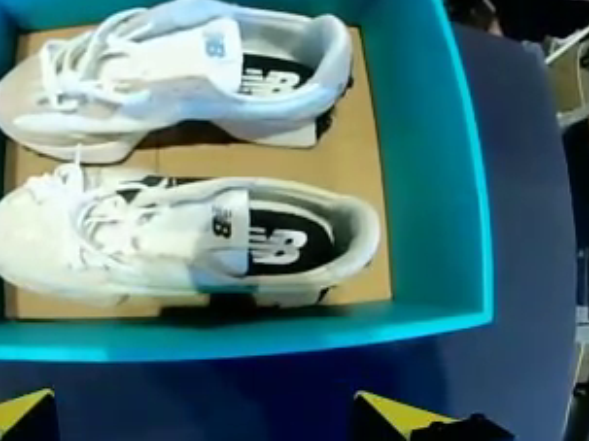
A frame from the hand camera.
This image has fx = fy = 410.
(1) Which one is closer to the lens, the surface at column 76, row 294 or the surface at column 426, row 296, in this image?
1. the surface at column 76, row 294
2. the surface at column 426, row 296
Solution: 1. the surface at column 76, row 294
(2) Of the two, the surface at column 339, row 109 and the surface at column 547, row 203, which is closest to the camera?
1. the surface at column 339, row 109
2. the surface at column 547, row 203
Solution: 1. the surface at column 339, row 109
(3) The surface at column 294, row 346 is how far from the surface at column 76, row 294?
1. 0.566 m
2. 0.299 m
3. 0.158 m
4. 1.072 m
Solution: 3. 0.158 m
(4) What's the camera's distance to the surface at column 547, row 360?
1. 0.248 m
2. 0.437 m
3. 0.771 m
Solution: 2. 0.437 m
